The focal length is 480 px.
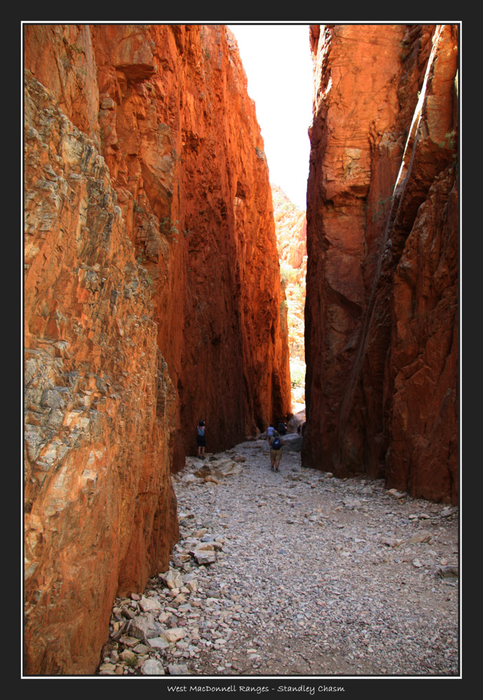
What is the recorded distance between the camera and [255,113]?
33.4m

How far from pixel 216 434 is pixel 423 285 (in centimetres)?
1018

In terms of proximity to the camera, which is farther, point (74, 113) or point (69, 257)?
point (74, 113)

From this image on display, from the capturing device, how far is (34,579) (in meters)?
3.08

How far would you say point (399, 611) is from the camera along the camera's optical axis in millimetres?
5461

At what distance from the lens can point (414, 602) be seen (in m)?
5.67

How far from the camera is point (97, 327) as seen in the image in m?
4.28

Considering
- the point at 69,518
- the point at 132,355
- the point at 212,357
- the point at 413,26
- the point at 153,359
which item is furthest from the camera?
the point at 212,357

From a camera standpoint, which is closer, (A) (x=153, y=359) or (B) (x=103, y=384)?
(B) (x=103, y=384)

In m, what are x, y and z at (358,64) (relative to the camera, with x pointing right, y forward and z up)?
(3.85, 15.62, 9.41)

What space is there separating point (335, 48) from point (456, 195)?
34.6 ft

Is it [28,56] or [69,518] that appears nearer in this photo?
[69,518]

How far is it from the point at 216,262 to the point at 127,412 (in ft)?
46.5

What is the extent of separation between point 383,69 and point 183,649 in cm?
1667

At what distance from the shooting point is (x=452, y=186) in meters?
9.07

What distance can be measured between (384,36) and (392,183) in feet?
15.5

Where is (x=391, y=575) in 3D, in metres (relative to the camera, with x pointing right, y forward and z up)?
(2.06, 6.52, -3.10)

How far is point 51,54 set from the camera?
491cm

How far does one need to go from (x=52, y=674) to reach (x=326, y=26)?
778 inches

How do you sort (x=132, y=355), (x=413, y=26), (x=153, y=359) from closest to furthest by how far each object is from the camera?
(x=132, y=355), (x=153, y=359), (x=413, y=26)

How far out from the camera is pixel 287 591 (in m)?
6.16

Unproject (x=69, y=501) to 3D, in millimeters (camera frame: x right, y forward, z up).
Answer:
(-1233, 3412, -1090)

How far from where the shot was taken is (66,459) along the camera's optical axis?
3383 mm
